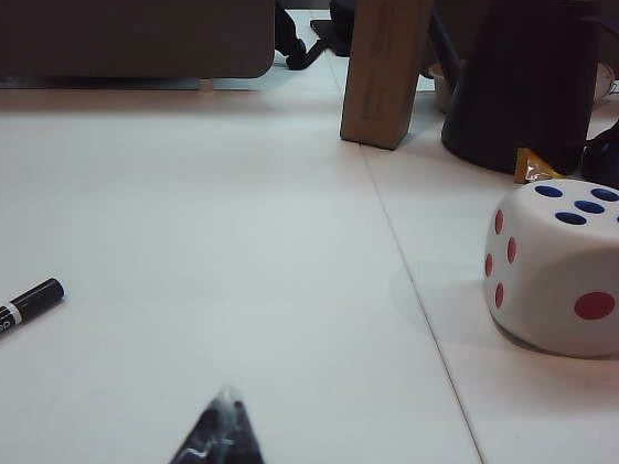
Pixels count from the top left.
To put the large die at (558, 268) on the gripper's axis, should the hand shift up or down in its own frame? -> Down.
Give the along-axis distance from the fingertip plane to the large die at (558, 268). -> 162 mm.
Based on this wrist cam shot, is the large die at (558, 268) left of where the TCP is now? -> No.
